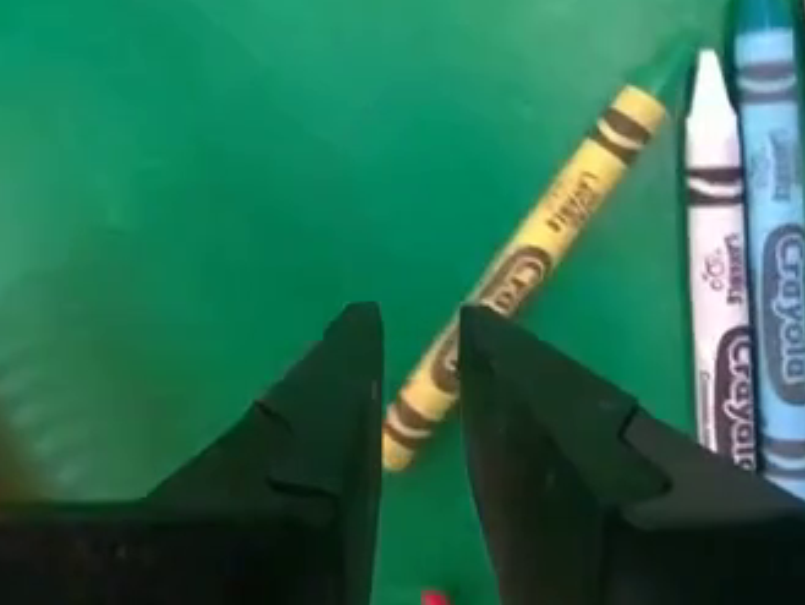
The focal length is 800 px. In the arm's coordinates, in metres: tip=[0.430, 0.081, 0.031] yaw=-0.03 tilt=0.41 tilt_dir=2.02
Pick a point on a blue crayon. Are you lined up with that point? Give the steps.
Blue crayon: pixel (771, 246)
Spot straight below the gripper: (443, 310)
Offset right in the image ≈ 0.054 m
Offset up in the image ≈ 0.012 m
Image right, in the arm's axes = (cos(yaw), sin(yaw)) = (cos(-0.03), sin(-0.03)) = (1.000, -0.030)
Image up, in the arm's axes = (-sin(yaw), cos(yaw)) = (0.030, 1.000)
Move = offset right × image right + offset up × image up = 0.054 × (1.000, -0.030) + 0.012 × (0.030, 1.000) = (0.054, 0.010) m
New position = tip + move = (0.430, 0.081) + (0.054, 0.010) = (0.484, 0.091) m
Length of the move = √(0.054² + 0.010²) = 0.055 m
Lined up (within 0.02 m)? 0.055 ≥ 0.02, so no
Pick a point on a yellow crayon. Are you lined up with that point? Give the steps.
Yellow crayon: pixel (539, 246)
Spot straight below the gripper: (443, 310)
Offset right in the image ≈ 0.017 m
Offset up in the image ≈ 0.012 m
Image right, in the arm's axes = (cos(yaw), sin(yaw)) = (cos(-0.03), sin(-0.03)) = (1.000, -0.030)
Image up, in the arm's axes = (-sin(yaw), cos(yaw)) = (0.030, 1.000)
Move = offset right × image right + offset up × image up = 0.017 × (1.000, -0.030) + 0.012 × (0.030, 1.000) = (0.017, 0.011) m
New position = tip + move = (0.430, 0.081) + (0.017, 0.011) = (0.447, 0.092) m
Length of the move = √(0.017² + 0.011²) = 0.02025 m
Lined up (within 0.02 m)? 0.02025 ≥ 0.02, so no
